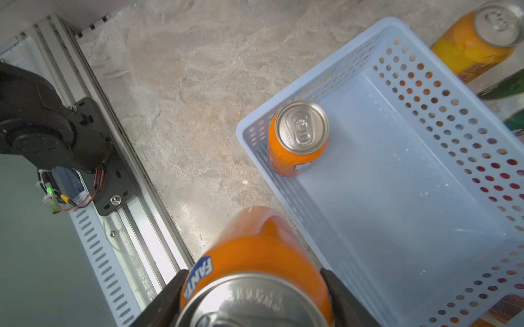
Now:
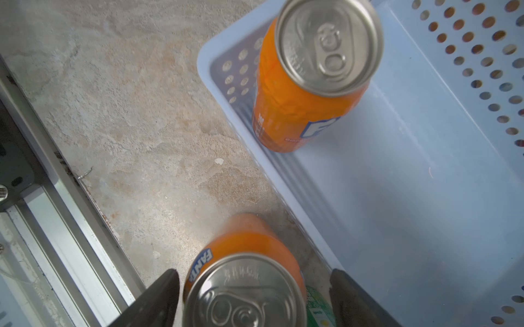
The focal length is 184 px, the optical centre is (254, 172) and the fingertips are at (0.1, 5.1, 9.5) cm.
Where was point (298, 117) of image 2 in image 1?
[289, 162]
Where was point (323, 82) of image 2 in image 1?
[299, 147]
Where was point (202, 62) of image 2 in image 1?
[238, 131]
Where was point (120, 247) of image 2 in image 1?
[181, 237]
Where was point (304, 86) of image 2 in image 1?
[289, 149]
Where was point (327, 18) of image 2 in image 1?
[301, 116]
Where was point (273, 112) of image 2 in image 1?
[276, 158]
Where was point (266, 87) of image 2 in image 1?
[271, 147]
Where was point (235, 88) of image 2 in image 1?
[256, 138]
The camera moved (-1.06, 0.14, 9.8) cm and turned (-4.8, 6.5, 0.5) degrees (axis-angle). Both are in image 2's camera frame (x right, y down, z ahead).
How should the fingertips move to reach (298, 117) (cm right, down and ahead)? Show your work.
Match in image 1: (289, 162)
Lens distortion: small
Corrected for the turn = (289, 162) rotated by (4.8, -6.5, -0.5) degrees = (268, 146)
Disparity in x = 268 − 298 = -30 px
Pixels from centre = 268 − 254 = 14 px
Depth = (focal length × move right − pixels from centre × move ahead) ÷ disparity = (184 × (-1.06) − 14 × 9.8) ÷ (-30) = (-195.04 − 137.2) ÷ (-30) = -332.24 ÷ (-30) = 11.1 cm
Right of the camera ≈ 2.7 cm
Down from the camera ≈ -3.1 cm
From the fingertips = (right, down, depth) − fingertips = (2.7, -3.1, 11.1) − (0.1, 5.1, 9.5) = (2.6, -8.2, 1.6) cm
Between the fingers? no
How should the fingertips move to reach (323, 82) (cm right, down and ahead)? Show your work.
Match in image 1: (299, 147)
Lens distortion: small
Corrected for the turn = (299, 147) rotated by (4.8, -6.5, -0.5) degrees = (278, 131)
Disparity in y = 131 − 82 = 49 px
Pixels from centre = 131 − 172 = -41 px
Depth = (focal length × move down − pixels from centre × move ahead) ÷ disparity = (184 × 0.14 − (-41) × 9.8) ÷ 49 = (25.76 − (-401.8)) ÷ 49 = 427.56 ÷ 49 = 8.7 cm
Right of the camera ≈ 3.3 cm
Down from the camera ≈ -4.0 cm
From the fingertips = (right, down, depth) − fingertips = (3.3, -4.0, 8.7) − (0.1, 5.1, 9.5) = (3.2, -9.1, -0.8) cm
Between the fingers? no
